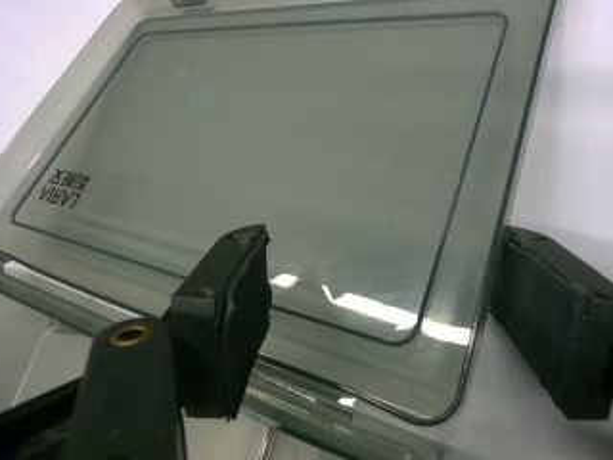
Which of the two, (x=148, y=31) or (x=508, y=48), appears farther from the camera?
(x=148, y=31)

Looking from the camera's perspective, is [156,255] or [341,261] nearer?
[341,261]

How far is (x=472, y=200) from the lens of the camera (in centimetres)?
9.3

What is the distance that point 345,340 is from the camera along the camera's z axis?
9.5 cm

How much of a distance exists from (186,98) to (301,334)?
0.120 metres

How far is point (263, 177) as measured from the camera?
0.133 m

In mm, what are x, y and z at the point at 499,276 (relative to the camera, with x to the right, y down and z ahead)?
(41, 10, 85)

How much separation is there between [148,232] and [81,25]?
0.557ft

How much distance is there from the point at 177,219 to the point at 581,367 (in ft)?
0.407

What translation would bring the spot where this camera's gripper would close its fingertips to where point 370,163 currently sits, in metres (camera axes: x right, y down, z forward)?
(-0.001, -0.026, 0.001)

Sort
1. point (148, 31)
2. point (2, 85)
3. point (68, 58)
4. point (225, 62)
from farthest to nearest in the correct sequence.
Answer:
point (2, 85)
point (68, 58)
point (148, 31)
point (225, 62)

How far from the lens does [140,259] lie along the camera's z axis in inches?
5.84

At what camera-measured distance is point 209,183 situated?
147mm

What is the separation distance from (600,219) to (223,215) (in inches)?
4.20

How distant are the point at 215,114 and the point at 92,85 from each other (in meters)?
0.089

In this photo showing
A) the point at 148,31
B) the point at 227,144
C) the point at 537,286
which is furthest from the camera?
the point at 148,31

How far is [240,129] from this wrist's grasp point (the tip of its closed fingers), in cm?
7.4

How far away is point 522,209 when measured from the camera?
4.03 inches

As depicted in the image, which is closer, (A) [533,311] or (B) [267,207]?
(A) [533,311]

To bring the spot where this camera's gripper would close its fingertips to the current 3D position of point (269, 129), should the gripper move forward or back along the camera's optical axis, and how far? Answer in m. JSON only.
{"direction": "forward", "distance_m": 0.032}

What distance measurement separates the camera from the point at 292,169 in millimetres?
128

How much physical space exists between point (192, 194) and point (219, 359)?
90 mm

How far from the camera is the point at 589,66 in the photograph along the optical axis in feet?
0.362

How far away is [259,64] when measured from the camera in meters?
0.164

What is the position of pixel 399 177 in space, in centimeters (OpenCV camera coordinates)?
(2.4, -1.3, 10.5)

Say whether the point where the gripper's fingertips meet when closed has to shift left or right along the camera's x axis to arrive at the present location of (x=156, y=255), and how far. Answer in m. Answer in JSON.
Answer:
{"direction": "left", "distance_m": 0.069}

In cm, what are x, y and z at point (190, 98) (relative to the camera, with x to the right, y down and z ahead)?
(-4.7, -5.4, 17.5)
